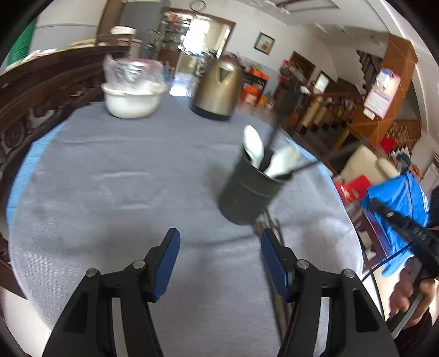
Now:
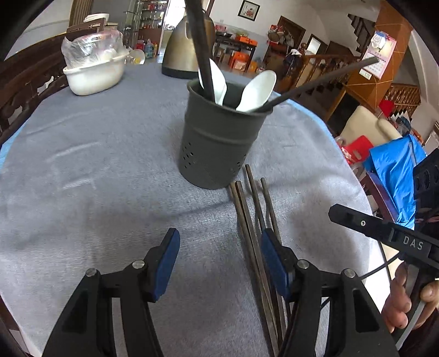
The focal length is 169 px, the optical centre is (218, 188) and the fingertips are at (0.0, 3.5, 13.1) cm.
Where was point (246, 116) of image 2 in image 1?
[275, 182]
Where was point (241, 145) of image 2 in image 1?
[267, 198]
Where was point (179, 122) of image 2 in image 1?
[215, 168]
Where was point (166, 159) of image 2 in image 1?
[208, 198]
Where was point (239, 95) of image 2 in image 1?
[269, 158]
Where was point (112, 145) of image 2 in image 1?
[160, 178]
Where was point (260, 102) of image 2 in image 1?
[285, 168]
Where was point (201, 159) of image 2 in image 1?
[242, 204]
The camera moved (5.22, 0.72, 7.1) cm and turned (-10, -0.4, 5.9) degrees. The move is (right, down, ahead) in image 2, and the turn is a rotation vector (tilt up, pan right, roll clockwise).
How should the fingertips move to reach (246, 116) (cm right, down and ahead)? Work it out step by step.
In image 1: (275, 182)
Lens distortion: too large to triangulate
Estimated depth ≈ 12.9 cm
Right of the camera ≈ 2.3 cm
Down from the camera ≈ -5.9 cm
Offset = (right, down, depth) - fingertips = (2.3, -5.9, 12.9) - (0.0, 3.5, 13.1) = (2.3, -9.4, -0.2) cm
Between the fingers? no
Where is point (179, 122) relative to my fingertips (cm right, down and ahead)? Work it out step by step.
In image 1: (215, 168)
Lens distortion: too large to triangulate
Estimated depth ≈ 27.2 cm
Right of the camera ≈ -6.8 cm
Down from the camera ≈ -11.4 cm
Offset = (right, down, depth) - fingertips = (-6.8, -11.4, 27.2) - (0.0, 3.5, 13.1) = (-6.8, -14.9, 14.1) cm
Between the fingers? no
